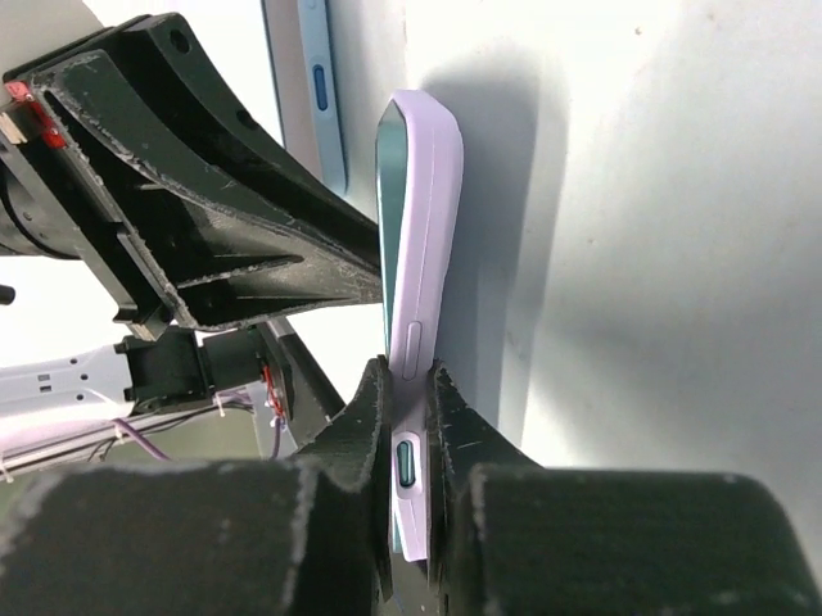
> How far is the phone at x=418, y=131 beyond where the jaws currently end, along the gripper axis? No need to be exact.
1 in forward.
